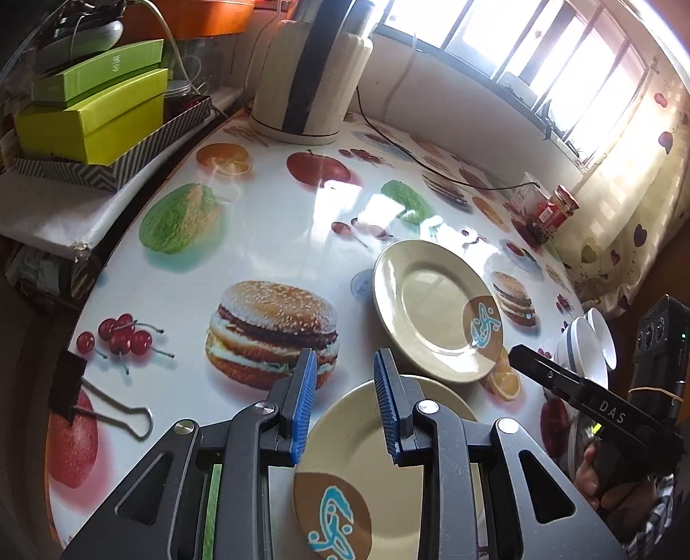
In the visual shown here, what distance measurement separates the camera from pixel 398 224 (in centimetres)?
30.2

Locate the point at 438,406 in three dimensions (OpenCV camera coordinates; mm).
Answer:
(31, 41, 76)

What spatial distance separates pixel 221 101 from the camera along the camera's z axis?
0.38 meters

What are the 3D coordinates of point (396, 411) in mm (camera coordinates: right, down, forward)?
(16, 41, 75)

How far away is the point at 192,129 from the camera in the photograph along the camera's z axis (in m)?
0.31

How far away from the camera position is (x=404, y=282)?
239 mm

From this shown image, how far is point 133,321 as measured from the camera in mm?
146

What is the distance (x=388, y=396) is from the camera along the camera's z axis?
8.4 centimetres

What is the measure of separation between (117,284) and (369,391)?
207mm

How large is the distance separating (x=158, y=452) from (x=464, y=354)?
0.752ft

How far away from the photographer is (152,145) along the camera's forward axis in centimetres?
22.6

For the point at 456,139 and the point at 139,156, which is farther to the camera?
the point at 456,139

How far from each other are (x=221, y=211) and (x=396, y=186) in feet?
0.78

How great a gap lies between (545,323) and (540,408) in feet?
0.47

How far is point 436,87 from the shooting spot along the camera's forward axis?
0.45 meters

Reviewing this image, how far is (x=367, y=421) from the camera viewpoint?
6.21 inches

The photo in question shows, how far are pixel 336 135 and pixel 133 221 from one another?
0.31m

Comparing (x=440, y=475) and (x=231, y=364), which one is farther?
(x=231, y=364)

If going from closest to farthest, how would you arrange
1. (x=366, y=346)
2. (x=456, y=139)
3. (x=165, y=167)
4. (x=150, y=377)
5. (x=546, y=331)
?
1. (x=150, y=377)
2. (x=366, y=346)
3. (x=165, y=167)
4. (x=546, y=331)
5. (x=456, y=139)

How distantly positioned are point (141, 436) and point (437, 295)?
270mm

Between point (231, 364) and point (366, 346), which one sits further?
point (366, 346)

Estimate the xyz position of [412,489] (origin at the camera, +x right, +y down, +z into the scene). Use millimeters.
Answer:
(48, 148, 141)

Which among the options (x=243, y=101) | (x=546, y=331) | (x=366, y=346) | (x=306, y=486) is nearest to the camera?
(x=306, y=486)
